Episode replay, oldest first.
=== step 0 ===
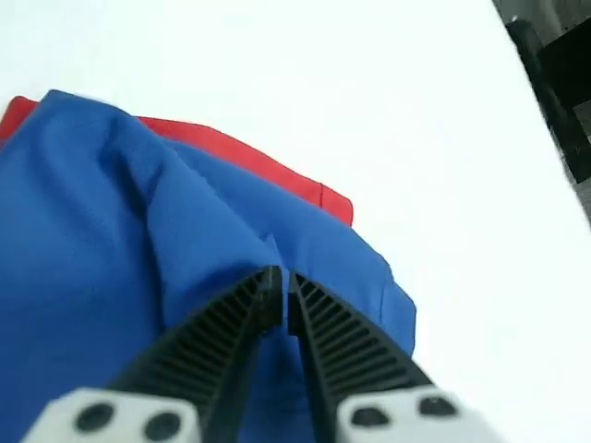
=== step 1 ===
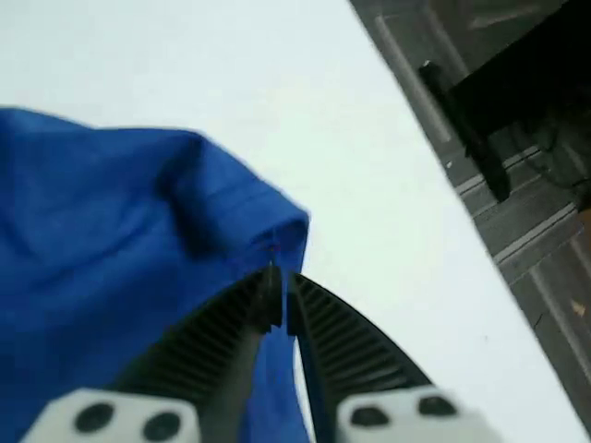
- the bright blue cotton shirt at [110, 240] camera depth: 0.174 metres
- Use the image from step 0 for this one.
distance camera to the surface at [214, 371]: 0.089 metres
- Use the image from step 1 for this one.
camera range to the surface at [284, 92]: 0.253 metres
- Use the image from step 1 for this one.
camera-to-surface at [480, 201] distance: 1.361 metres
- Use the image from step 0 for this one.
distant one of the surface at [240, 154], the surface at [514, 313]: the surface at [514, 313]
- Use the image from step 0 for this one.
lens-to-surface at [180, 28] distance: 0.201 metres
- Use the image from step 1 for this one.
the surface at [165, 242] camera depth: 0.185 metres
